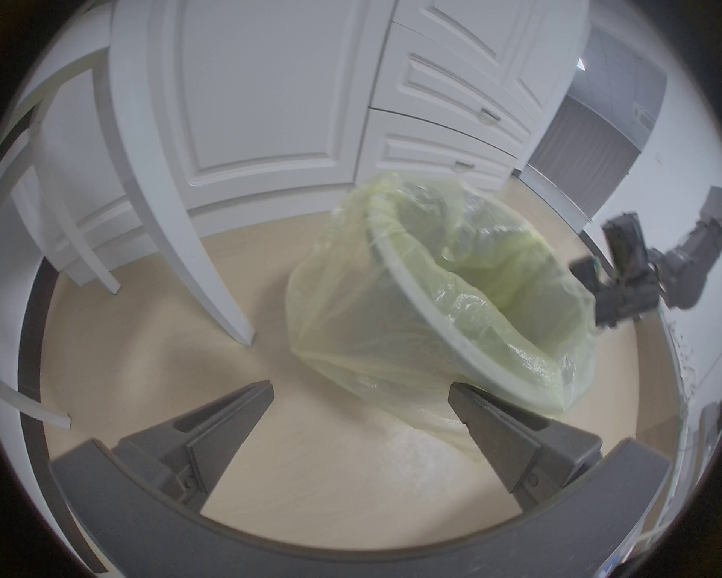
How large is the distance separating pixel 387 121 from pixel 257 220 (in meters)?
0.37

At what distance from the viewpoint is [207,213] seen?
333 millimetres

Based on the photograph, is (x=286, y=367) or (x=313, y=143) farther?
(x=313, y=143)

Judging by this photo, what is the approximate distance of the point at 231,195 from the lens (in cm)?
32.8

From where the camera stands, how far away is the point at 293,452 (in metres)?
0.21

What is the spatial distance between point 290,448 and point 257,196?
18.20 inches

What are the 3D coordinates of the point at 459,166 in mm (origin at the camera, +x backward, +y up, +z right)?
(-540, 411, 329)

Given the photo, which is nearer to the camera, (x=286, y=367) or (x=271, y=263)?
(x=286, y=367)

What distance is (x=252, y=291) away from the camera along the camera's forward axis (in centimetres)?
32.8

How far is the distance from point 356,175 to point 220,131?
1.004ft

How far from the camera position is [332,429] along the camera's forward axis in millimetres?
235

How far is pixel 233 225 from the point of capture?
394 mm

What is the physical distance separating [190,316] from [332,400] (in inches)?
11.08

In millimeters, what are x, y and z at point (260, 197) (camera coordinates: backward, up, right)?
(-372, 200, -220)

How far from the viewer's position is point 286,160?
0.33 metres

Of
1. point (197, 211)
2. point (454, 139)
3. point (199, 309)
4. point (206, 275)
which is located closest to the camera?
point (206, 275)

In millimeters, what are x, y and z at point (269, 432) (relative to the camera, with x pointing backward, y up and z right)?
(-214, -195, -124)

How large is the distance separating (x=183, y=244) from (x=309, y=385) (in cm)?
23.7

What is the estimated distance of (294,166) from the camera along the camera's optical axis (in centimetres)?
34.9

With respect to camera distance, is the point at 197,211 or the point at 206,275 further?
the point at 197,211

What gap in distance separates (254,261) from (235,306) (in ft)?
0.61

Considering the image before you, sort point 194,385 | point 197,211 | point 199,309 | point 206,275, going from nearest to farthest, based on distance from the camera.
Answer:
point 206,275, point 194,385, point 199,309, point 197,211

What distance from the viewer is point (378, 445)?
0.23m
